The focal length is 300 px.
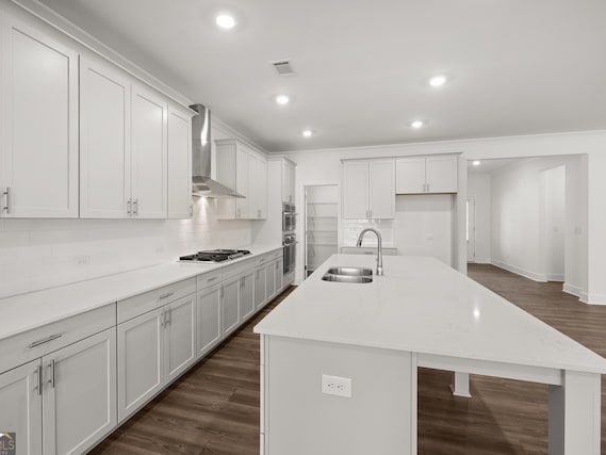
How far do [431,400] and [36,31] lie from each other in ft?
11.3

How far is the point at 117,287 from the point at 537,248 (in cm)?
787

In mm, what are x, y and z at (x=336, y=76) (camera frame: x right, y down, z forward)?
(307, -1433, 2830)

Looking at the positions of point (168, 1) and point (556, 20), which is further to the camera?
point (556, 20)

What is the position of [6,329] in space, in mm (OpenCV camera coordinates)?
(-1235, 427, 1174)

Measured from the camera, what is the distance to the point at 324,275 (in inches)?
95.8

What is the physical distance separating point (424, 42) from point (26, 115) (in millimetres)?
2646

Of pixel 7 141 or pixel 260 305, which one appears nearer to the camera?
pixel 7 141

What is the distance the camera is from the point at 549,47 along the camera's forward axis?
245cm

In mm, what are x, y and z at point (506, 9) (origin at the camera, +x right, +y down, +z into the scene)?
(1312, -1413, 1988)

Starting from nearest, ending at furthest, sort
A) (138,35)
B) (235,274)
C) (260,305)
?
(138,35) → (235,274) → (260,305)

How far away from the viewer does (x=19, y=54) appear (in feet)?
4.67

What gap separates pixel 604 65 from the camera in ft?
9.18

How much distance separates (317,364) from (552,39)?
2.93 m

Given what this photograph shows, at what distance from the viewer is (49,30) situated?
1.57 meters

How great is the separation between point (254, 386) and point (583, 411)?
207cm

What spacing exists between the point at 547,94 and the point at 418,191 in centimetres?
203

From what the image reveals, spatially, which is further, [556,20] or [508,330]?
[556,20]

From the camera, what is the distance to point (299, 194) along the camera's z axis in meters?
5.91

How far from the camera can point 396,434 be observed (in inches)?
45.8

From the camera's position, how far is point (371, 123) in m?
4.25

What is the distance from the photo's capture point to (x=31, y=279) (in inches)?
69.5

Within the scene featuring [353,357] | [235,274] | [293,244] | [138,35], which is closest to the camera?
[353,357]
